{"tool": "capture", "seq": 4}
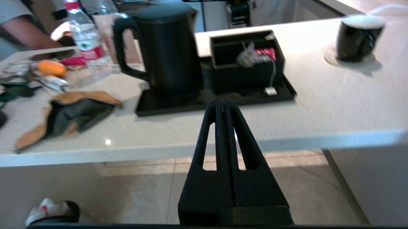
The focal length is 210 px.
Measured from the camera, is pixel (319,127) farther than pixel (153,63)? No.
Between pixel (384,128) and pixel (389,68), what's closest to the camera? Pixel (384,128).
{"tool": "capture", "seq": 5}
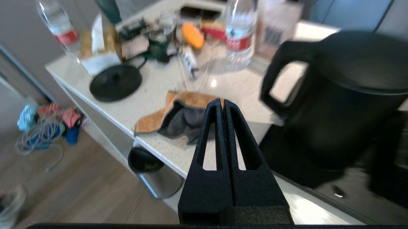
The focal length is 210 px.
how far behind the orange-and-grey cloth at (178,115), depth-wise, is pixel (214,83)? Around 85 millimeters.
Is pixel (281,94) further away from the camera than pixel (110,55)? No.
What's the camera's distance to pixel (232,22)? Around 441 millimeters.
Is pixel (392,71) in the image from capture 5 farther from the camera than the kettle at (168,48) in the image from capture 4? No.
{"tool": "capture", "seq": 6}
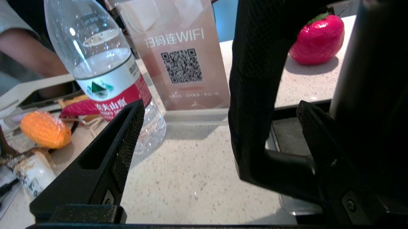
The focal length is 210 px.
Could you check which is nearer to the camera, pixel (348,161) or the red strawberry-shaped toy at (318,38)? Pixel (348,161).
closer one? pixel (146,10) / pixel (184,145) Pixel (146,10).
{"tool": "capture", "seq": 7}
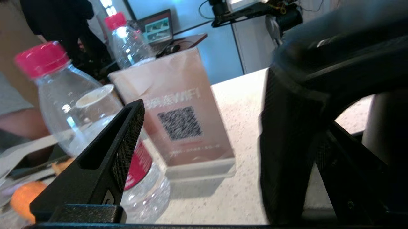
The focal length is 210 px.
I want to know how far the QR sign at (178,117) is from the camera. Around 243 millimeters.
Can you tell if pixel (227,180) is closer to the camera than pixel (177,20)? Yes.
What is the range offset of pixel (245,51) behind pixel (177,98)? Around 1376 millimeters.
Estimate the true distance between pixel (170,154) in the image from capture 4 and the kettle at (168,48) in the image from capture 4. Around 216 millimeters.
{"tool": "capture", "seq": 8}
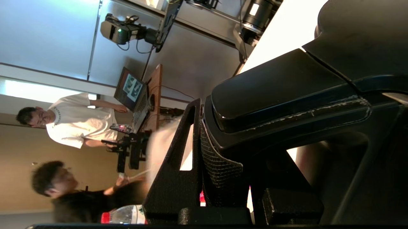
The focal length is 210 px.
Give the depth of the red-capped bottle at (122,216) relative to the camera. Around 590 millimeters.
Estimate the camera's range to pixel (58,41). Around 1315 millimeters.
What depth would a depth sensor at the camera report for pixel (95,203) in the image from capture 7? Around 69 millimeters.
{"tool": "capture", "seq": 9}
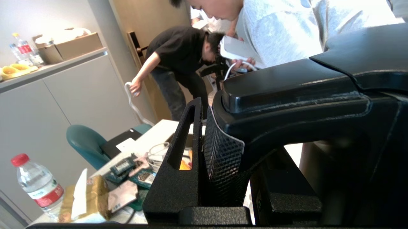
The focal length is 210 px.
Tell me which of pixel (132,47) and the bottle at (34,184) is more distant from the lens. Pixel (132,47).
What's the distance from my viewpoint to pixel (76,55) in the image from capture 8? Around 1405 millimeters.
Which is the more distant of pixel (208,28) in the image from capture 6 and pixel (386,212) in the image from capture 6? Pixel (208,28) in the image from capture 6.
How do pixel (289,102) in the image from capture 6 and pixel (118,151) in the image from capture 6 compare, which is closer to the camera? Pixel (118,151) in the image from capture 6.
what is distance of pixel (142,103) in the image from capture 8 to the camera Around 1391 millimeters.
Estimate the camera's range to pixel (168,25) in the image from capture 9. Around 2286 millimeters.
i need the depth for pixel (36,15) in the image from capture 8 Around 1193 millimeters.
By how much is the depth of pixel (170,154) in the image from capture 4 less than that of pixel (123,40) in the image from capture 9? 1554 millimeters.
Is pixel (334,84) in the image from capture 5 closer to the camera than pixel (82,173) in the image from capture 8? Yes.
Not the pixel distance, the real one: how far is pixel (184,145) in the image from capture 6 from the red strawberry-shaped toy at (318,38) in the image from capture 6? Around 237 millimeters.
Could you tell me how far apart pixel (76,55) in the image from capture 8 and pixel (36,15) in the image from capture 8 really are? Around 292 millimeters.
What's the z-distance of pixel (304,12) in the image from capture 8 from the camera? Around 358 millimeters.
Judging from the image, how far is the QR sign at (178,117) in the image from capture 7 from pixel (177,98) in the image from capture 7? Around 26 millimeters.
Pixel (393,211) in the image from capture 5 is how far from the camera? Around 291 millimeters.
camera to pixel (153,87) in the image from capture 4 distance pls Around 500 millimeters.
